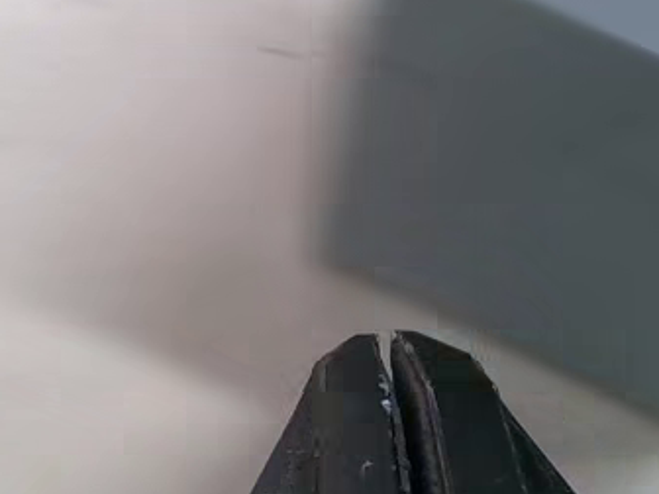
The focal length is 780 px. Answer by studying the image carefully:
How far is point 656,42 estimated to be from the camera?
0.07 meters

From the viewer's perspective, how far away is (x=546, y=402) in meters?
0.10

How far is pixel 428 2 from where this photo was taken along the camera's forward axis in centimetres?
7.0

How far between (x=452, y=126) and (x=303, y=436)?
3.4 cm

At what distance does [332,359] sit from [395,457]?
0.060 ft

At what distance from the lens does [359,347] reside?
8.8cm

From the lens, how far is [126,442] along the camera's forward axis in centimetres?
9.6

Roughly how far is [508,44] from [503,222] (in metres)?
0.02

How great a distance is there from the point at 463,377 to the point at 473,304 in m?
0.03

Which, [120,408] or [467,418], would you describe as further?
[120,408]

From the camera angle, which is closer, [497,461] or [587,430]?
[497,461]

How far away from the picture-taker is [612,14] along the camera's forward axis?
0.223 ft

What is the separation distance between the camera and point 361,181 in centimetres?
9.1

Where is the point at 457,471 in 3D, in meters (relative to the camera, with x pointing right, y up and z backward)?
(0.011, -0.019, -0.065)

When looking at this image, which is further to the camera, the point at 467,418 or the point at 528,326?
the point at 528,326

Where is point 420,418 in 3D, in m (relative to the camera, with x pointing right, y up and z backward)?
(0.009, -0.016, -0.072)

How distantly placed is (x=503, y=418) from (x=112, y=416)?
2.04 inches

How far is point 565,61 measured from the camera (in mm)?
72

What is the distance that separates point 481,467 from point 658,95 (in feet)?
0.12

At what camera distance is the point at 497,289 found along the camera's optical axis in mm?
99

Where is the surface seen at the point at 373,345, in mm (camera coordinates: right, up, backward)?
(5, -11, -89)
